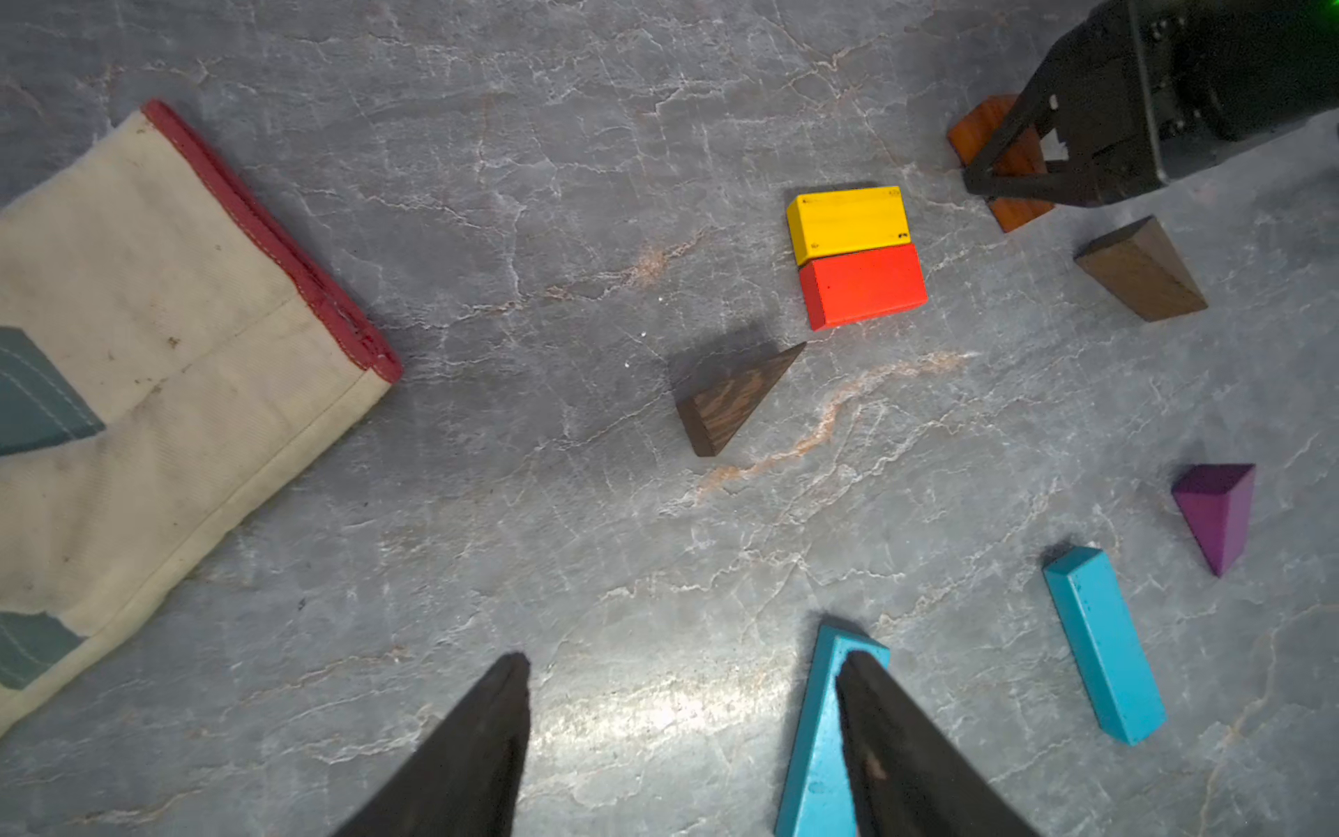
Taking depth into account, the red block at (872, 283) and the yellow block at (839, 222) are 1.3 in apart.
